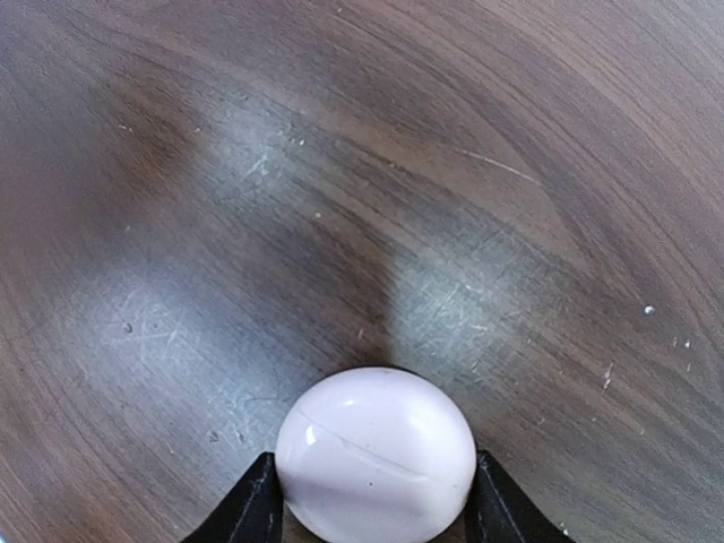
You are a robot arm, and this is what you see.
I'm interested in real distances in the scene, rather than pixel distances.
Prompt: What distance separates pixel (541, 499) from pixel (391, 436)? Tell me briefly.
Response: Straight line: 5.9 centimetres.

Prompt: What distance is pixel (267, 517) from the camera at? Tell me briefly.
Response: I'd estimate 7.2 centimetres.

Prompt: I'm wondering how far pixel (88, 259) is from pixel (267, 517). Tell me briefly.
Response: Somewhere around 10.0 centimetres.

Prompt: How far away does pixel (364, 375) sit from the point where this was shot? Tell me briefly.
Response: It's roughly 8.7 centimetres from the lens.

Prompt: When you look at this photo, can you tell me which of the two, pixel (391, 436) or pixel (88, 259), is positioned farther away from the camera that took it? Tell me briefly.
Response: I think pixel (88, 259).

